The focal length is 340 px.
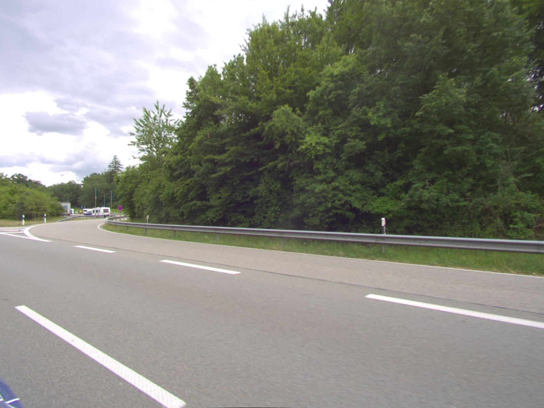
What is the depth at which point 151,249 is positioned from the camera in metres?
12.5

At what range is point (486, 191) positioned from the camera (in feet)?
42.5

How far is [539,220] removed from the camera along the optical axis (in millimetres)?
11747

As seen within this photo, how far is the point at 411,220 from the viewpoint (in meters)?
13.5

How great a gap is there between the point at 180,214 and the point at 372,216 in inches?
573

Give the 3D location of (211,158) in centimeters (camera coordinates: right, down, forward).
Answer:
(-327, -239, 1819)

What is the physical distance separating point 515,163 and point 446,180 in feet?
12.0

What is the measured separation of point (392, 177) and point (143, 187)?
24905mm

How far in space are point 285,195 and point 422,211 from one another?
6.37 metres

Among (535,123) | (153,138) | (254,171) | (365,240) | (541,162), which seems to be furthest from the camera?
(153,138)

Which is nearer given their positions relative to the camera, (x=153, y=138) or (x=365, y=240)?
(x=365, y=240)

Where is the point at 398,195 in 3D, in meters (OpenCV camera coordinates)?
(5.09, -0.32, 14.00)

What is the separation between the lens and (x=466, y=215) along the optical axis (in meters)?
12.9

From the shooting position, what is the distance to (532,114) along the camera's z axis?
12.5 metres

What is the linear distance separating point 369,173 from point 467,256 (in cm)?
592

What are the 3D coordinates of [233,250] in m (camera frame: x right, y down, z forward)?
(-1.50, 1.72, 12.88)

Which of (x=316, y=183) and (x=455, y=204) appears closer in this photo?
(x=455, y=204)

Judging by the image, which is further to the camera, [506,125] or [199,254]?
[506,125]

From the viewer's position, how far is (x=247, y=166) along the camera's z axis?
19491 millimetres

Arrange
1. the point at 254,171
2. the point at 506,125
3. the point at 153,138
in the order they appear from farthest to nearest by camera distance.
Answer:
the point at 153,138, the point at 254,171, the point at 506,125

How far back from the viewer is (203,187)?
22196 mm

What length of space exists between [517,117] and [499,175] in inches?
112

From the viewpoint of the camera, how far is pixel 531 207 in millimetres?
11861
